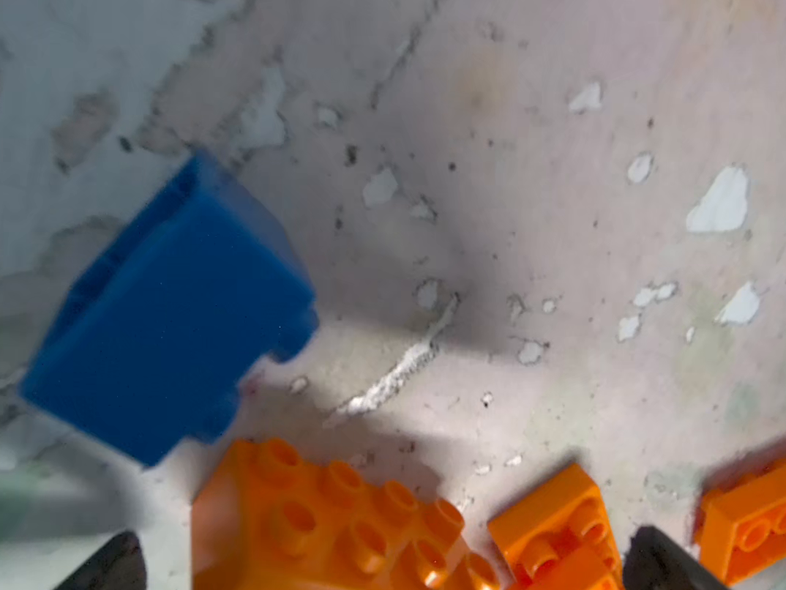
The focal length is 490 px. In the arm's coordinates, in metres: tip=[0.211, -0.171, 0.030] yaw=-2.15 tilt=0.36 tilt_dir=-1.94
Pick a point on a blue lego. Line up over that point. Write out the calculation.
Blue lego: at (193, 297)
Going straight down, the gripper lands at: (378, 551)
Gap right in the picture: about -0.026 m
Gap up in the picture: about 0.056 m
Picture right, in the arm's axes = (cos(yaw), sin(yaw)) = (cos(-2.15), sin(-2.15)) = (-0.547, -0.837)
Picture up, in the arm's axes = (-sin(yaw), cos(yaw)) = (0.837, -0.547)
Move = gap right * picture right + gap up * picture up = -0.026 * (-0.547, -0.837) + 0.056 * (0.837, -0.547) = (0.061, -0.009) m
Target = tip + move = (0.211, -0.171) + (0.061, -0.009) = (0.272, -0.180) m
Length of the move = sqrt(0.061^2 + (-0.009)^2) = 0.062 m
Lined up before moving (within 0.02 m)? 0.062 >= 0.02, so no
